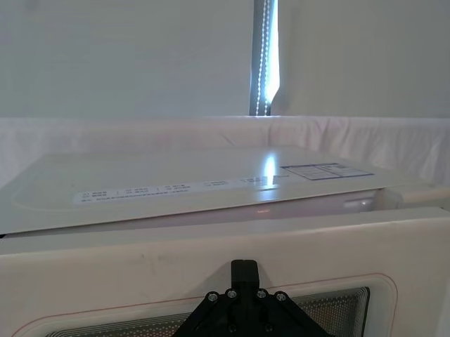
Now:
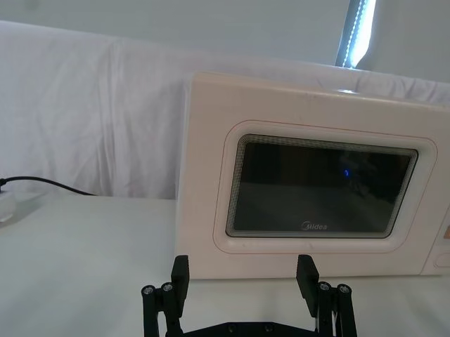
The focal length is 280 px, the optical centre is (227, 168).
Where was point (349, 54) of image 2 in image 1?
[262, 91]
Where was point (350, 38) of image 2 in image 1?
[259, 75]
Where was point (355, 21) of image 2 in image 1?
[261, 58]
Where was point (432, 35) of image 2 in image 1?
[337, 66]
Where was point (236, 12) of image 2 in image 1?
[127, 60]
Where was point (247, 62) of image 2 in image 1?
[131, 129]
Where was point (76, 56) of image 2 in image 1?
out of view
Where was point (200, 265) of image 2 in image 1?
out of view
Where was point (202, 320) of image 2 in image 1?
out of view
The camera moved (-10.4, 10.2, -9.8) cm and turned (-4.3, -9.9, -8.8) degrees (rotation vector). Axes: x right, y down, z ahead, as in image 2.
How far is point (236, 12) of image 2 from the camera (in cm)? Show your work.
In image 1: (127, 60)
Lens distortion: small
Without the rotation = (127, 60) rotated by (4.3, 9.9, 8.8) degrees = (195, 30)
Parallax in x = 195 − 236 = -41 px
Pixels from centre = 195 − 227 = -32 px
Depth = (focal length × move right − pixels from centre × move ahead) ÷ parallax = (280 × (-10.4) − (-32) × (-9.8)) ÷ (-41) = (-2912 − 313.6) ÷ (-41) = -3225.6 ÷ (-41) = 78.7 cm
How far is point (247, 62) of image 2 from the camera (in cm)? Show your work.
In image 1: (131, 129)
Lens distortion: small
Without the rotation = (131, 129) rotated by (4.3, 9.9, 8.8) degrees = (190, 99)
Parallax in x = 190 − 247 = -57 px
Pixels from centre = 190 − 227 = -37 px
Depth = (focal length × move right − pixels from centre × move ahead) ÷ parallax = (280 × (-10.4) − (-37) × (-9.8)) ÷ (-57) = (-2912 − 362.6) ÷ (-57) = -3274.6 ÷ (-57) = 57.4 cm
